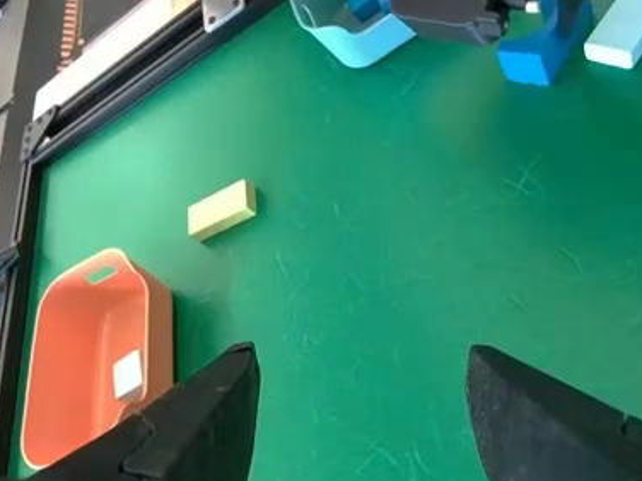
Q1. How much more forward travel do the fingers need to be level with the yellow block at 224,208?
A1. 13.4 in.

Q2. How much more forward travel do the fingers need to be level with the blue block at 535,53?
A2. 10.0 in.

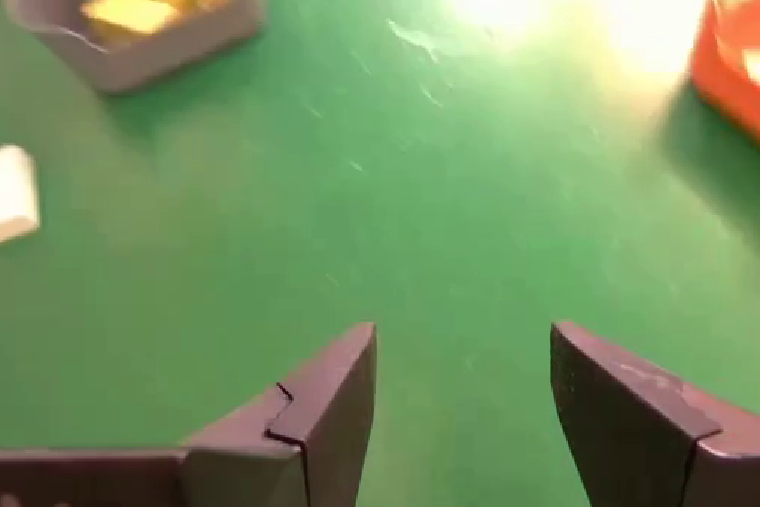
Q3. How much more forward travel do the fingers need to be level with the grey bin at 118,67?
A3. 9.8 in.

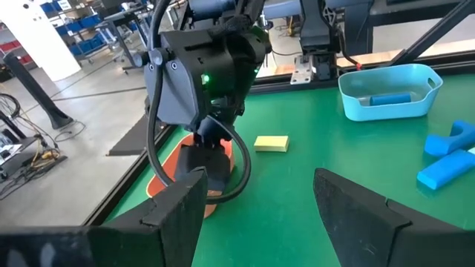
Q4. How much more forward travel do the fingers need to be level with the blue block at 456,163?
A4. 7.3 in.

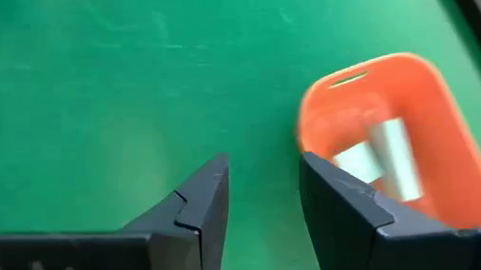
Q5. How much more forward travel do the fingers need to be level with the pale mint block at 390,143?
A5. 4.6 in.

